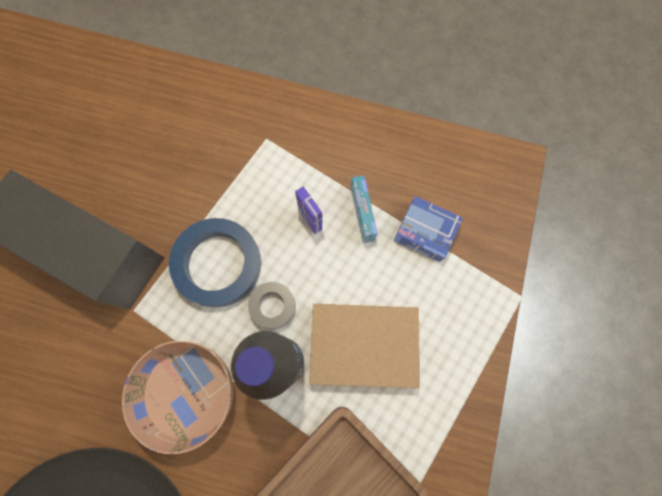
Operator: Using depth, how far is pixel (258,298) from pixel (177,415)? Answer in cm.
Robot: 17 centimeters
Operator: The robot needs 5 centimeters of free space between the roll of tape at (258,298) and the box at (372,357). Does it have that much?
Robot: no
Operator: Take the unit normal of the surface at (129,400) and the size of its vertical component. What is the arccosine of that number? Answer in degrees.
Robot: 85°
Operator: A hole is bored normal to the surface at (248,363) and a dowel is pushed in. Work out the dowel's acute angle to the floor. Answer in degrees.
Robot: 90°
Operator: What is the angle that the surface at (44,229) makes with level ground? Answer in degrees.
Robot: 0°
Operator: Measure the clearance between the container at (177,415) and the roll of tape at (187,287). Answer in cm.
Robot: 5 centimeters
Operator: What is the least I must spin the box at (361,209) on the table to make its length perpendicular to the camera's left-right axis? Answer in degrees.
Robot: 14°
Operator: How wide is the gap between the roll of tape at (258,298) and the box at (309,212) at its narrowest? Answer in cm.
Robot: 8 centimeters
